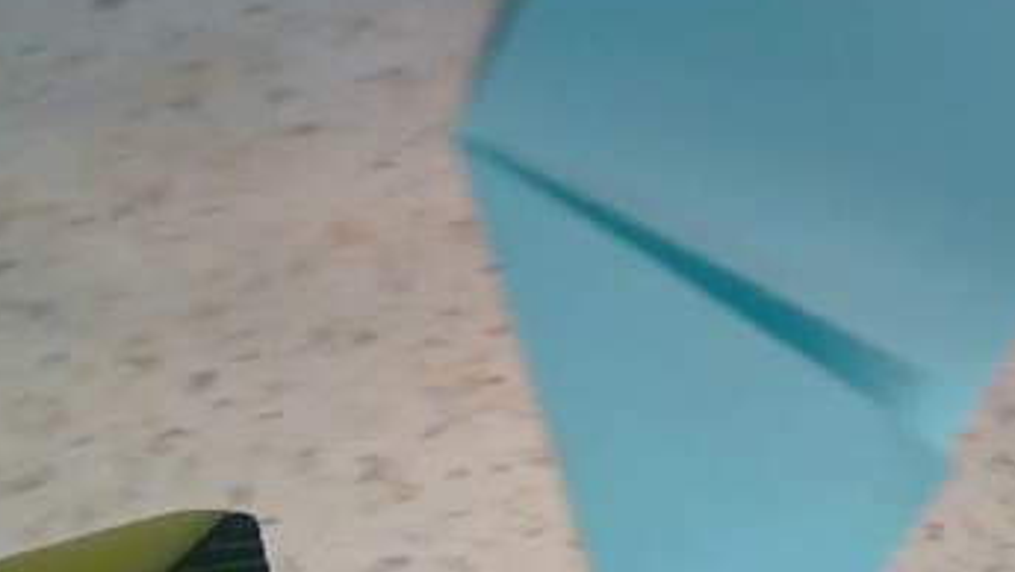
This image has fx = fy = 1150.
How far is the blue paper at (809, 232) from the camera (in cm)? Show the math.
True size ≈ 9.5 cm
Endpoints: (498, 44), (1008, 353)
Apparent size = √((1008 - 498)² + (353 - 44)²) = 596 px
Depth = focal length × true size / apparent size = 1150 × 9.5 / 596 = 18.3 cm
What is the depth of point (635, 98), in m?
0.188
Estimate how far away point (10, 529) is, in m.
0.162
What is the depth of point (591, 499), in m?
0.194
